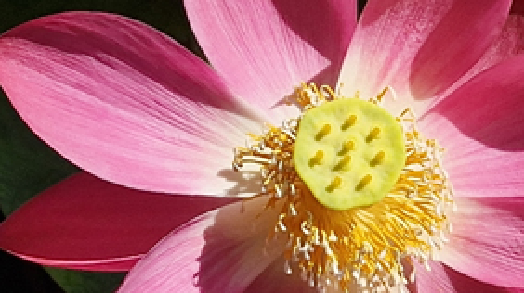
1. How wide must the gripper open to fit around the yellow seed pod at 348,152?
3.0 centimeters
